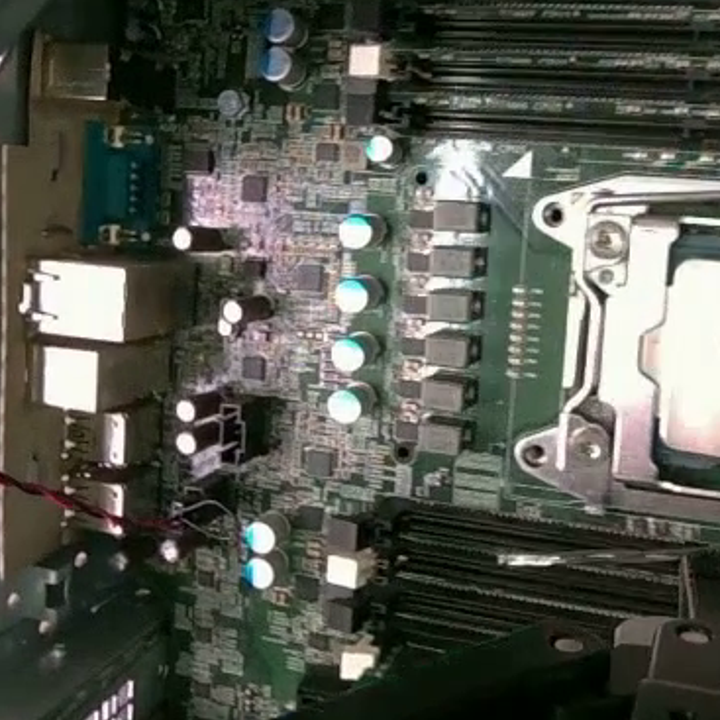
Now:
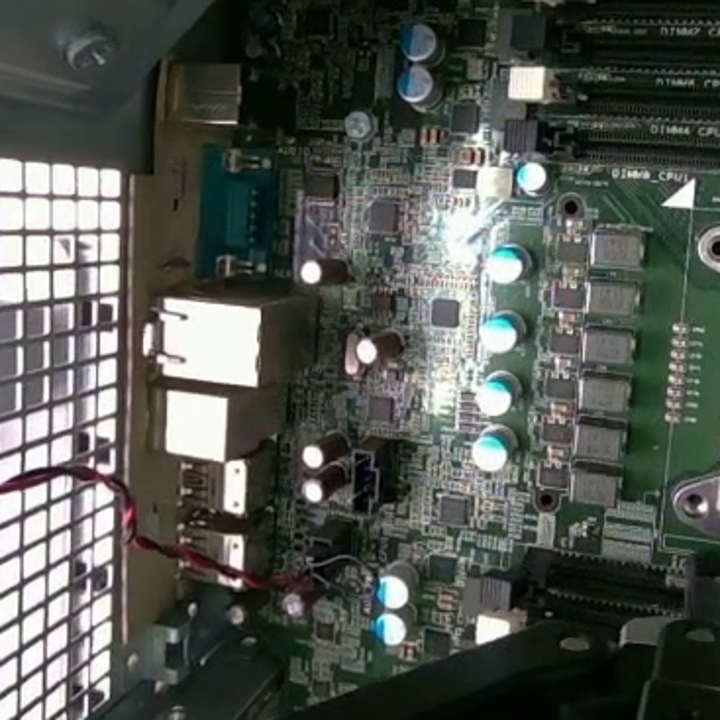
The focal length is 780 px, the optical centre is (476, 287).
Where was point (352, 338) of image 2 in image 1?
[224, 301]
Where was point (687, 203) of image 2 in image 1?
[525, 173]
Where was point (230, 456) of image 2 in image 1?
[102, 408]
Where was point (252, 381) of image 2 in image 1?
[118, 337]
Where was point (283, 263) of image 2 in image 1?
[165, 233]
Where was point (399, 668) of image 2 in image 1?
[273, 613]
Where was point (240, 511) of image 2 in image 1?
[119, 462]
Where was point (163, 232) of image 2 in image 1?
[40, 200]
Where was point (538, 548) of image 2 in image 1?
[396, 497]
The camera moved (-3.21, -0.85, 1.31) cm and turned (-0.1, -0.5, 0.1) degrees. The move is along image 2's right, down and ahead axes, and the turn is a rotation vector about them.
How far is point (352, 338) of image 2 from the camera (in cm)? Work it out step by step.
Match in image 1: (224, 301)
Lens distortion: small
With the camera's turn undone = (224, 301) rotated by (0.1, 0.5, -0.1) degrees = (232, 300)
Disparity in x = 232 - 352 = -120 px
Pixels from centre = 232 - 476 = -244 px
Depth = (focal length * move right - pixels from centre * move ahead) / disparity = (780 * (-3.21) - (-244) * 1.31) / (-120) = (-2503.8 - (-319.64)) / (-120) = -2184.16 / (-120) = 18.2 cm
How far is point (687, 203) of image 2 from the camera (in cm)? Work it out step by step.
Match in image 1: (525, 173)
Lens distortion: small
With the camera's turn undone = (525, 173) rotated by (0.1, 0.5, -0.1) degrees = (532, 171)
Disparity in x = 532 - 687 = -155 px
Pixels from centre = 532 - 476 = 56 px
Depth = (focal length * move right - pixels from centre * move ahead) / disparity = (780 * (-3.21) - 56 * 1.31) / (-155) = (-2503.8 - 73.36) / (-155) = -2577.16 / (-155) = 16.6 cm
